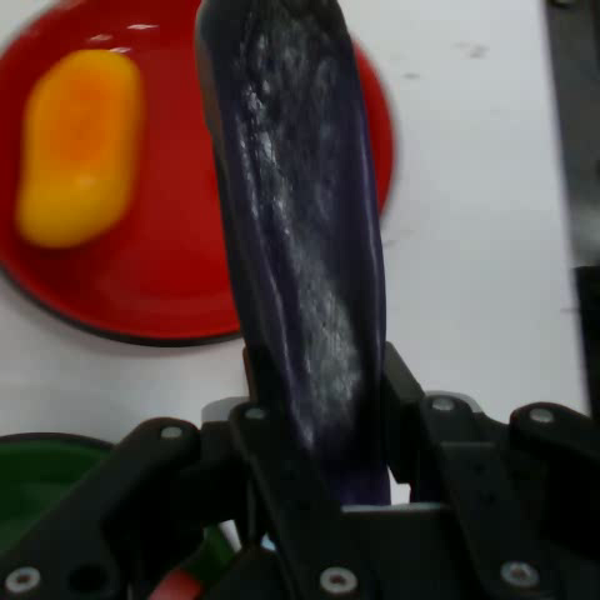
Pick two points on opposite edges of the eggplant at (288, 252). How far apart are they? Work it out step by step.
Physical size ≈ 3.7 cm
Opposite edges: (227, 262), (379, 238)
Apparent size = √((379 - 227)² + (262 - 238)²) = 154 px
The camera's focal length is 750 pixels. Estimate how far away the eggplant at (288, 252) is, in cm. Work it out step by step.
Depth = focal length × physical size / apparent size = 750 × 3.7 / 154 = 18.0 cm
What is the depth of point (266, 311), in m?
0.174
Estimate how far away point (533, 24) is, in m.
0.500
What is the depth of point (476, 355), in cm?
41.6
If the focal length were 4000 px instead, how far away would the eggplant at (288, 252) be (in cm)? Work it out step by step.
Depth = focal length × physical size / apparent size = 4000 × 3.7 / 154 = 96.1 cm
